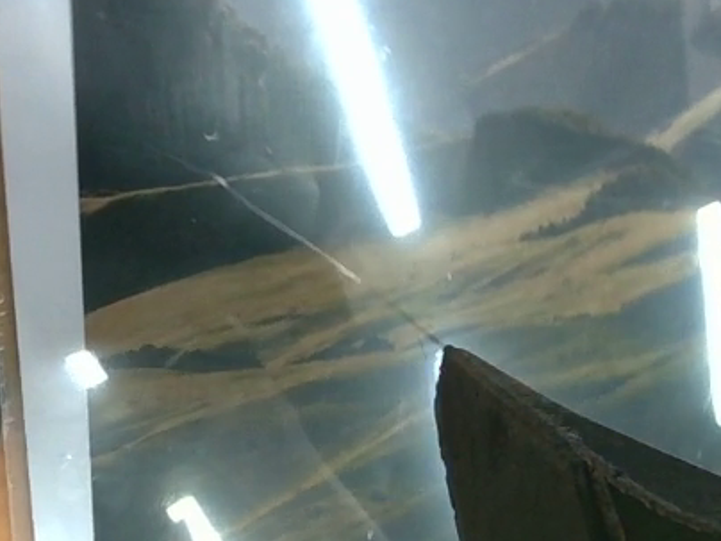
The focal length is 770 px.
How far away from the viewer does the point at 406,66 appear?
156 mm

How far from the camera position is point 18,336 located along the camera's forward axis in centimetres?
13.9

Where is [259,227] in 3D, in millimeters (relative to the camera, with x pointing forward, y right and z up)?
(155, -21, 9)

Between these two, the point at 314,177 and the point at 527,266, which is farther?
the point at 527,266

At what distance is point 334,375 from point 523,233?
0.181 ft

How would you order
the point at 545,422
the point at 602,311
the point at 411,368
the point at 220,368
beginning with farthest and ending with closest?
the point at 602,311 > the point at 411,368 > the point at 220,368 > the point at 545,422

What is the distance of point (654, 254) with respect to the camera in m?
0.210

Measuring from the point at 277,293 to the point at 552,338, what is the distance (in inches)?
3.11

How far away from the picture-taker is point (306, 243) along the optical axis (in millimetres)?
162

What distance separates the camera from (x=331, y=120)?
0.153 m

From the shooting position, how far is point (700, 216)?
0.696 feet

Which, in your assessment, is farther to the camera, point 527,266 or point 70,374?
point 527,266

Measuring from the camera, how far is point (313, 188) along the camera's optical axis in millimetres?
157

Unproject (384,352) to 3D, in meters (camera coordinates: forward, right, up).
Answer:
(0.184, 0.005, -0.019)

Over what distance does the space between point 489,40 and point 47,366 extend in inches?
4.35

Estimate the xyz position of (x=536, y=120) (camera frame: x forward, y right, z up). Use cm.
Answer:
(17.7, 3.7, 3.3)

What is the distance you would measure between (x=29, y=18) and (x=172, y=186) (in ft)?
0.130

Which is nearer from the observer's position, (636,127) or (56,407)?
(56,407)

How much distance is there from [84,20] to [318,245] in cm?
6.6

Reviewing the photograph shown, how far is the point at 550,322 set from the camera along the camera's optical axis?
0.204 meters

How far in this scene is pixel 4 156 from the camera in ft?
0.410

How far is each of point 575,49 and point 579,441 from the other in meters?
0.100

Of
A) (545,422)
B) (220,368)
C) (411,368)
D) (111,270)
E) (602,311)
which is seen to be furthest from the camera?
(602,311)
